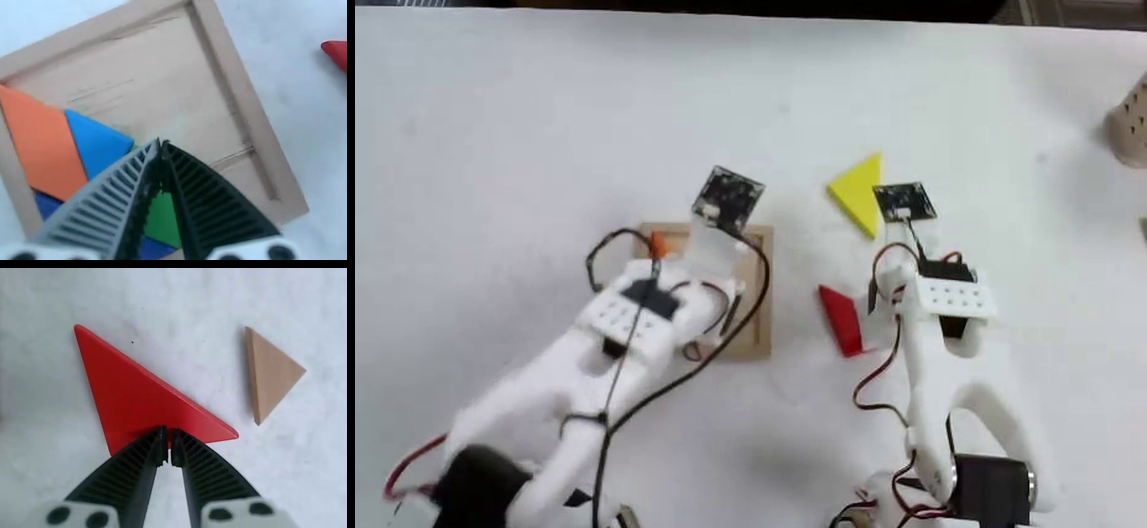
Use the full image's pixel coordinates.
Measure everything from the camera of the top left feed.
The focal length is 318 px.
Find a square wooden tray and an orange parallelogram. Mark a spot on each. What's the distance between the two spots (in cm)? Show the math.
Square wooden tray: at (225, 76), depth ≈ 15.1 cm
Orange parallelogram: at (42, 140), depth ≈ 14.3 cm
Gap across the image ≈ 8.8 cm
Depth gap = 15.1 − 14.3 = 0.8 cm
Straight-line distance = √(gap across the image² + depth gap²) = √(8.8² + 0.8²) = 8.8 cm
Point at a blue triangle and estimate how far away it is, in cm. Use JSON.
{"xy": [97, 143], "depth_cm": 14.3}
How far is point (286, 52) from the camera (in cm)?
15.4
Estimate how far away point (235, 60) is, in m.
0.15
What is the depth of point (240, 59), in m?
0.15
